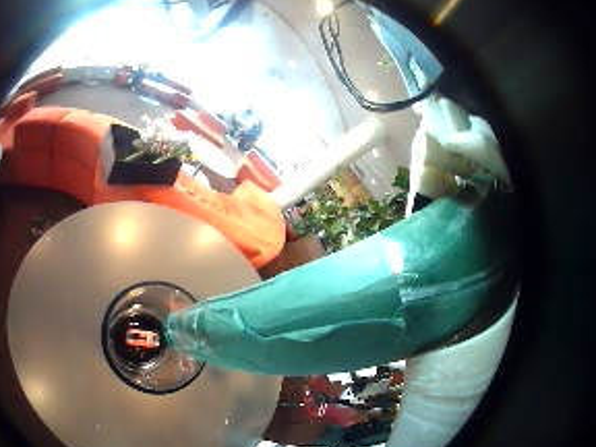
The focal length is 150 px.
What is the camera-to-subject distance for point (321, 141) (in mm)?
4713

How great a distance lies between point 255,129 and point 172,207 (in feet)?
14.735

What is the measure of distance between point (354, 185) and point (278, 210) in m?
4.557

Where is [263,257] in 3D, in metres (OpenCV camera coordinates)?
(-0.337, 0.344, 1.524)

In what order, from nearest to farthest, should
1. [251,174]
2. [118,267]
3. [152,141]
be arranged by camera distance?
[118,267]
[152,141]
[251,174]

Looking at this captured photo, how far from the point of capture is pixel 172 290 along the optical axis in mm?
122

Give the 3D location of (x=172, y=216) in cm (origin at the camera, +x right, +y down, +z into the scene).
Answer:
(-43.9, -4.5, 43.9)

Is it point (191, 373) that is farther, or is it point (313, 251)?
point (313, 251)

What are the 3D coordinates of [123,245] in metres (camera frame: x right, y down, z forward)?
(-0.441, 0.035, 0.229)

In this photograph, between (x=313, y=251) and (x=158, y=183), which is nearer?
(x=158, y=183)

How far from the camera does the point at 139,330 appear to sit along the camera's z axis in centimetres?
12.8

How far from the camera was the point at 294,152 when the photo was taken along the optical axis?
4726 mm

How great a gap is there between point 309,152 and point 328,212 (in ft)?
10.392

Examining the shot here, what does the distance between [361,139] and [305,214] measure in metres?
2.089

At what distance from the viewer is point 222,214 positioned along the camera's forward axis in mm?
933

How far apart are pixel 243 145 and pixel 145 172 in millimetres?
4474

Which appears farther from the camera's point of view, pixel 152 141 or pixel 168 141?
pixel 168 141

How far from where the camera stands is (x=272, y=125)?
13.817 feet

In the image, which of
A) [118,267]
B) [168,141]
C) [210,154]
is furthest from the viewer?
[210,154]

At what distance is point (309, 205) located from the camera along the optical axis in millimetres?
4145

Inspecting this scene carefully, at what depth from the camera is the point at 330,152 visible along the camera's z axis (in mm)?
3274

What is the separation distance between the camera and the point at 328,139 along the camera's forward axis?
4.712 meters

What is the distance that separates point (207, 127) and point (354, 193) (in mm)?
5511
